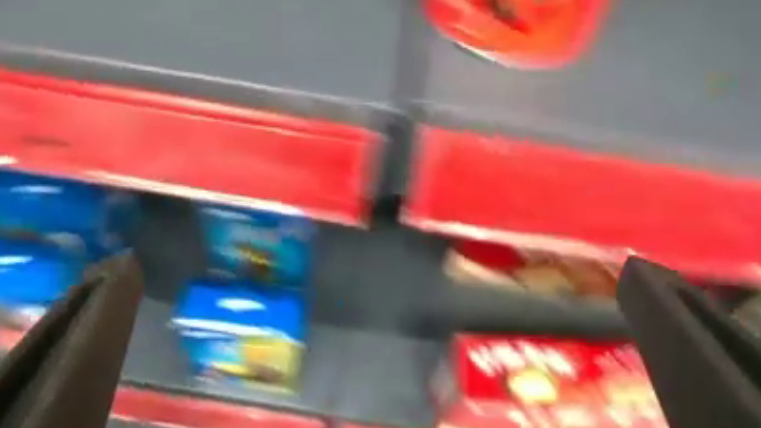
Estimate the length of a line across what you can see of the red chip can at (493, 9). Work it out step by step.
Physical size ~ 7.4 cm
Edge pixels: (427, 9), (605, 9)
Apparent size = 605 - 427 = 178 px
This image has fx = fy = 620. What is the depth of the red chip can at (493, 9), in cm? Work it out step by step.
Depth = focal length * physical size / apparent size = 620 * 7.4 / 178 = 25.8 cm
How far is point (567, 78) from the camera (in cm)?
26.2
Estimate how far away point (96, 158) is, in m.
0.26
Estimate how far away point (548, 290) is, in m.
0.69
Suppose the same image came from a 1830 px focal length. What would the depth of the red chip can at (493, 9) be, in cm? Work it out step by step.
Depth = focal length * physical size / apparent size = 1830 * 7.4 / 178 = 76.1 cm
